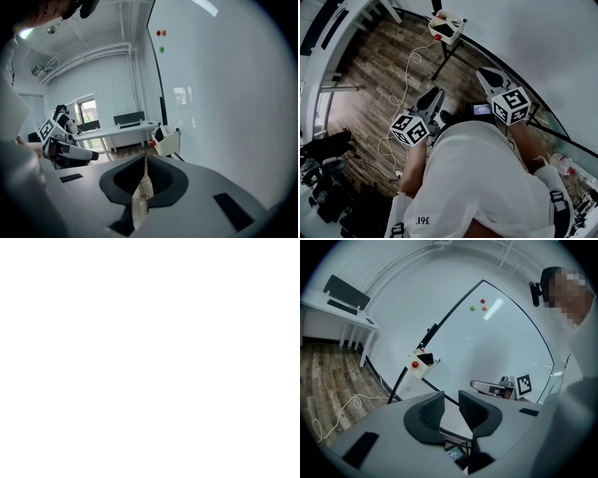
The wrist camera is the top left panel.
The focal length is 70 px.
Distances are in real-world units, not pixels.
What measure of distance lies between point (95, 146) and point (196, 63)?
2973 millimetres

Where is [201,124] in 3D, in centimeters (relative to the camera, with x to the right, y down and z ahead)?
(15.0, 1.1, 16.7)

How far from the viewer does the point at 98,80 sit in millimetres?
1570

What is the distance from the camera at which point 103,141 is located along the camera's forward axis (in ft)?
4.14

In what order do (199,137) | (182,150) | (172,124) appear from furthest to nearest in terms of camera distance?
(172,124) > (182,150) > (199,137)

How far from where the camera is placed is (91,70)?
4.787ft

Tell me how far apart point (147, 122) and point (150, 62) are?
4.697 ft

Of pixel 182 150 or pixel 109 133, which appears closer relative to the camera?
pixel 182 150

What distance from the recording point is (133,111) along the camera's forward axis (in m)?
1.91

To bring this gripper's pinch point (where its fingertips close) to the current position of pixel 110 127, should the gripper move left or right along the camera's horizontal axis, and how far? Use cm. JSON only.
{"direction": "left", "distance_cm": 99.0}

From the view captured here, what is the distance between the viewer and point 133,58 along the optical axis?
1655mm

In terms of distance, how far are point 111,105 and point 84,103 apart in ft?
3.48

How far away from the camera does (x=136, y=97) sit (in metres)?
1.86

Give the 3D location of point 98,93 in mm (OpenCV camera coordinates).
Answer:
(-1355, -739, 1636)

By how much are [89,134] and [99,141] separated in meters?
0.88

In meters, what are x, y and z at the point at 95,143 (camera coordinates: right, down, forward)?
(-1.840, 0.845, 2.060)

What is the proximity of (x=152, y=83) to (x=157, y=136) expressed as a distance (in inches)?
61.56

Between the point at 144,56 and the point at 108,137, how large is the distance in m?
2.52

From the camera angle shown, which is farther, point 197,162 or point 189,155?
point 189,155

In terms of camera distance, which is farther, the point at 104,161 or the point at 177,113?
the point at 104,161

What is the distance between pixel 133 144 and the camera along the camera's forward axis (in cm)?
203.5

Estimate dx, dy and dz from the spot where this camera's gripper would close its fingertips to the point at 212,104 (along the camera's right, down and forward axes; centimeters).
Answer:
(15.5, -8.9, 1.9)

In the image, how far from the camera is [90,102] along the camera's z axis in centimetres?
181.0

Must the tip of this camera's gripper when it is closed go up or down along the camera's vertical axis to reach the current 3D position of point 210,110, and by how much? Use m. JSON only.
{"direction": "up", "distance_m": 0.077}

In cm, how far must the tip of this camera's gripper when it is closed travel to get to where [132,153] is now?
191.0

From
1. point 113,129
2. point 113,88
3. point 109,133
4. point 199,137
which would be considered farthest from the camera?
point 113,88

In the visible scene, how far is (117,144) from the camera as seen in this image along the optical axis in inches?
75.72
